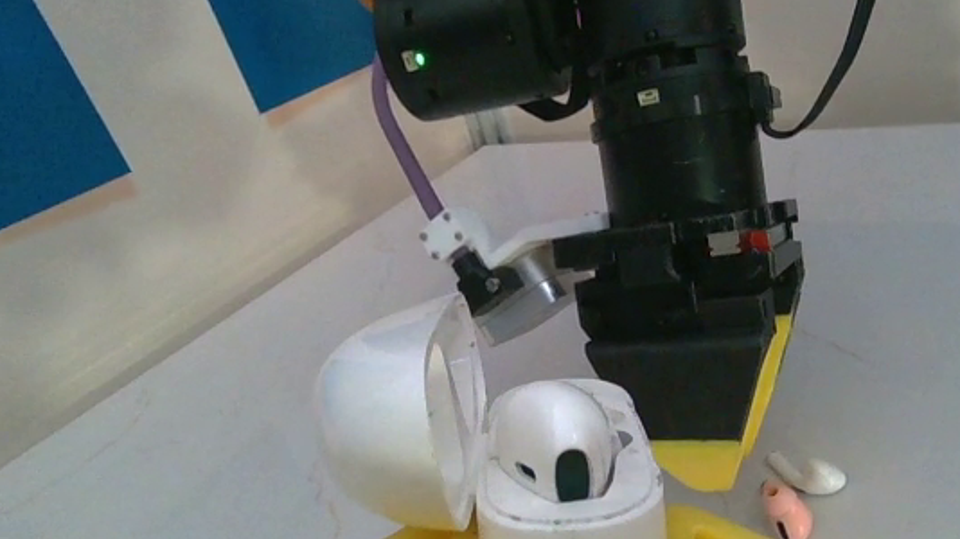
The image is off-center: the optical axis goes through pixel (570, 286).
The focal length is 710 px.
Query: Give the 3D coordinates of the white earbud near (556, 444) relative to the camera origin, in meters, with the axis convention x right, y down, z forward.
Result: -0.001, 0.016, 0.071
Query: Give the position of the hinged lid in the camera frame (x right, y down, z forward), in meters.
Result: -0.017, 0.010, 0.070
